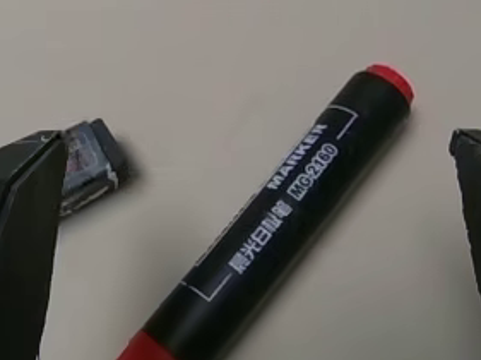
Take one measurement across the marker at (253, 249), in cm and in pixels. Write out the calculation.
Real span ~ 1.8 cm
Edge pixels: (226, 228), (285, 275)
Span in pixels = sqrt((285 - 226)**2 + (275 - 228)**2) = 75 px
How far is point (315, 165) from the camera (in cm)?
16.5
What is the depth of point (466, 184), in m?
0.115
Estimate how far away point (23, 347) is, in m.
0.096
